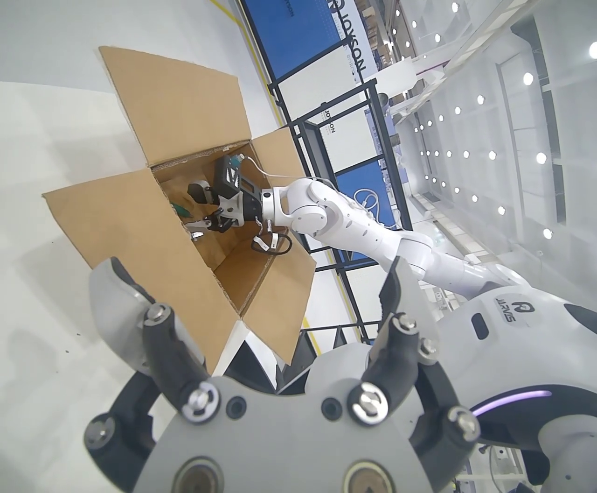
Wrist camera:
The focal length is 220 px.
If you measured from the camera, would the spot at pixel (431, 256) or the box at pixel (185, 97) be closer?
box at pixel (185, 97)
Which is nearer to us in this shot, the spot at pixel (279, 149) or the spot at pixel (405, 132)?
spot at pixel (279, 149)
I'd like to know which is nearer the camera: the spot at pixel (70, 152) or the spot at pixel (272, 175).
spot at pixel (70, 152)
what is distance of the spot at pixel (132, 187) to the camera
Give it in m.
0.211
Compute the norm of the vector from the box at pixel (185, 97) to the spot at pixel (405, 132). Give it in m.
6.649
